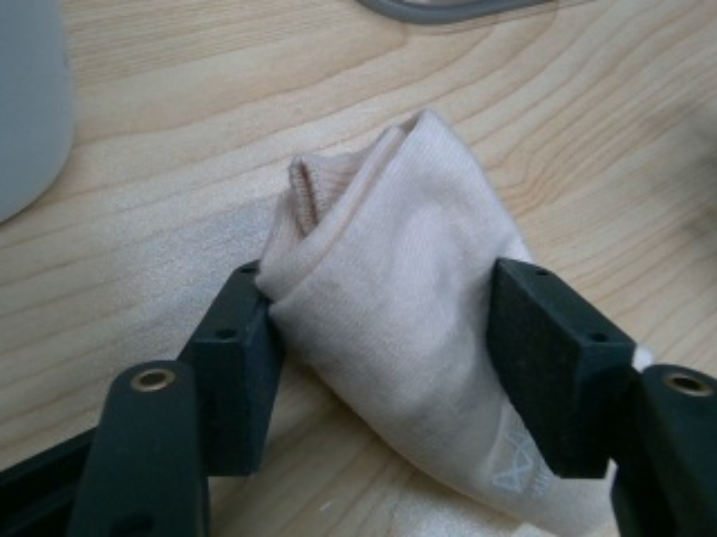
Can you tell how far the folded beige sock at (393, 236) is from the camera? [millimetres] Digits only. 84
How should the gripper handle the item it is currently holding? It should maintain a gentle but secure grip, as the soft fabric deforms easily and may slip or unfold.
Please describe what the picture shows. A dark two-fingered gripper holds a folded beige fabric item, which appears to be a sock, over a light wood-grain surface, with part of a smooth pale object at the upper left and a grey curved item at the top edge.
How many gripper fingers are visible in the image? Two gripper fingers are visible.
